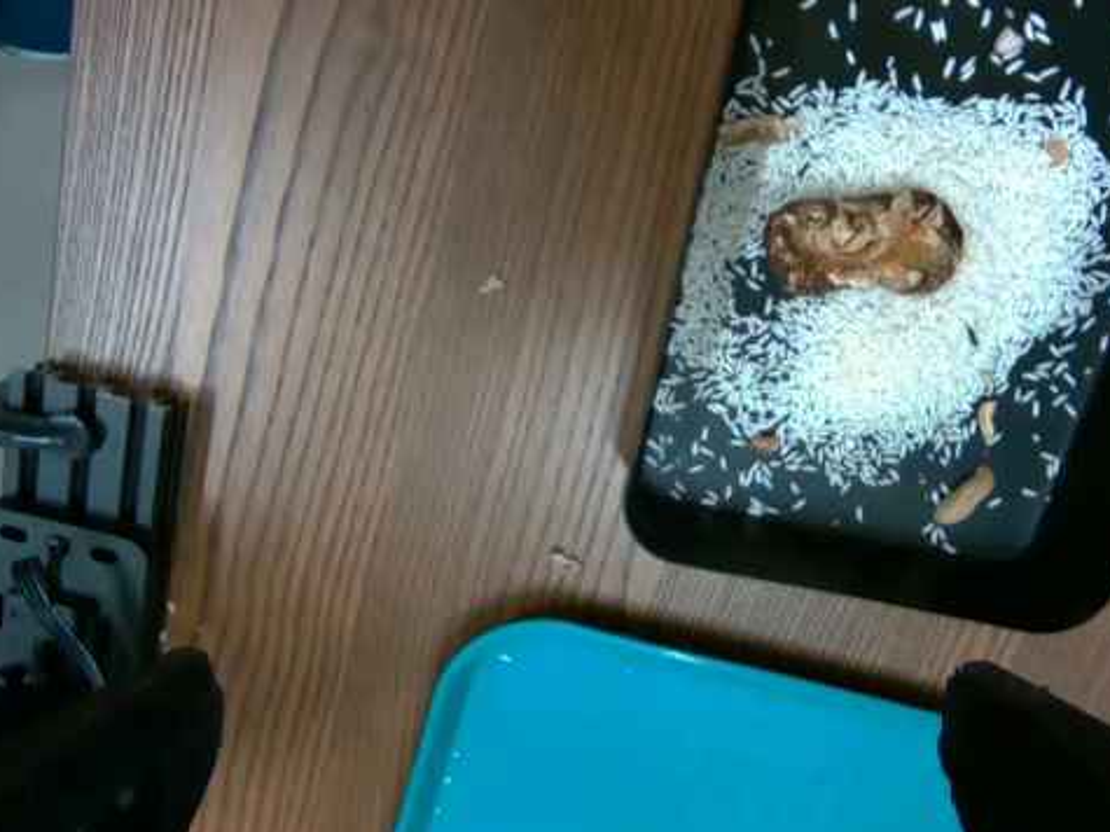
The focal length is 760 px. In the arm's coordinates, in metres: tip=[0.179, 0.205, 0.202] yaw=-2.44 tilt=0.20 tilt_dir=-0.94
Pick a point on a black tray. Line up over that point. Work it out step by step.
Black tray: at (1036, 587)
Spot straight below the gripper: (575, 371)
Error right in the image ≈ 0.187 m
Error up in the image ≈ -0.085 m
Image right, in the arm's axes = (cos(yaw), sin(yaw)) = (cos(-2.44), sin(-2.44)) = (-0.764, -0.645)
Image up, in the arm's axes = (-sin(yaw), cos(yaw)) = (0.645, -0.764)
Move = error right * image right + error up * image up = 0.187 * (-0.764, -0.645) + (-0.085) * (0.645, -0.764) = (-0.198, -0.056) m
New position = tip + move = (0.179, 0.205) + (-0.198, -0.056) = (-0.019, 0.149) m
Length of the move = sqrt((-0.198)^2 + (-0.056)^2) = 0.206 m
Lined up before moving (within 0.02 m)? 0.206 >= 0.02, so no
